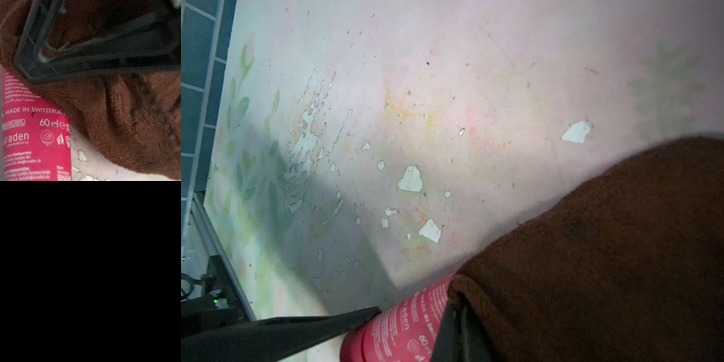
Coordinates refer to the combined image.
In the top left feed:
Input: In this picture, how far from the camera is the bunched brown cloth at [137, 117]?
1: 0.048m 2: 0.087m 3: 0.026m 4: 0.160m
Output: 2
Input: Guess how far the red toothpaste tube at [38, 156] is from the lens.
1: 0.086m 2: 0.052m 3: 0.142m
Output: 1
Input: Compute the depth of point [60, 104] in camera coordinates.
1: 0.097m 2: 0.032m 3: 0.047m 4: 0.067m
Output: 1
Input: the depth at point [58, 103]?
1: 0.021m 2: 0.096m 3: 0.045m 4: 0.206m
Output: 2
